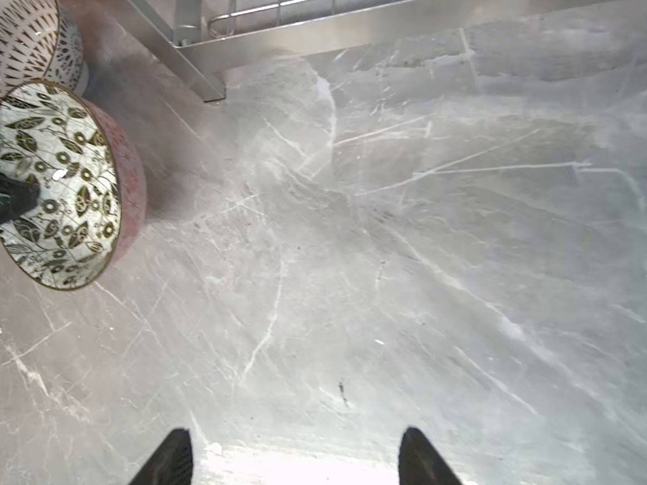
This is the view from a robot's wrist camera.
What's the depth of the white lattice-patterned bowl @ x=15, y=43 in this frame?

Close to 32.8 cm.

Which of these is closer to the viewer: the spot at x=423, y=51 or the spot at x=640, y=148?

The spot at x=640, y=148.

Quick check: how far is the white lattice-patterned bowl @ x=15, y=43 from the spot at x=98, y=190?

Just about 19.7 cm.

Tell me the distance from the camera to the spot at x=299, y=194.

That's 27.6 cm.

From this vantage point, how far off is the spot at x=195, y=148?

The camera is 30.3 cm from the spot at x=195, y=148.

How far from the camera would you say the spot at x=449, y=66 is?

Maybe 25.9 cm.

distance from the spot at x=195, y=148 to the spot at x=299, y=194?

approx 10.1 cm

